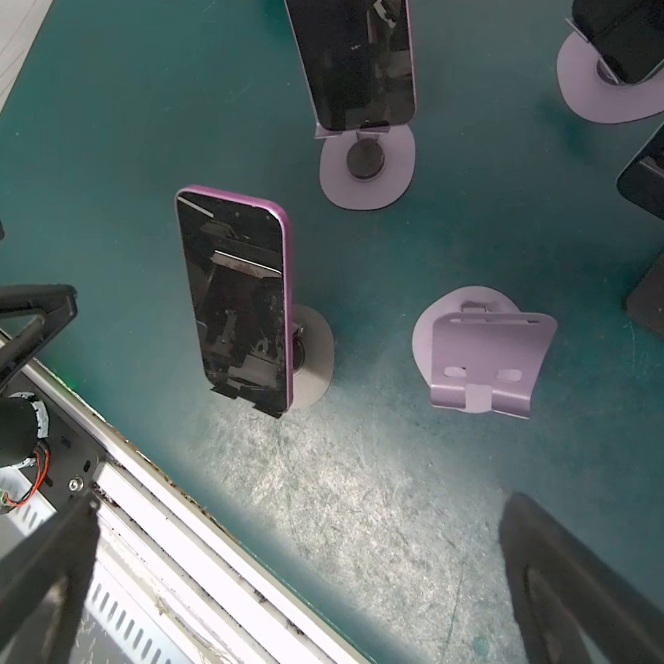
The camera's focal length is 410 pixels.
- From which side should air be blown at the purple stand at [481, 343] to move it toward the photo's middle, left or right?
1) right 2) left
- 1)
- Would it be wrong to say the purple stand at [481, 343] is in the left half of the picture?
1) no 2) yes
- 2)
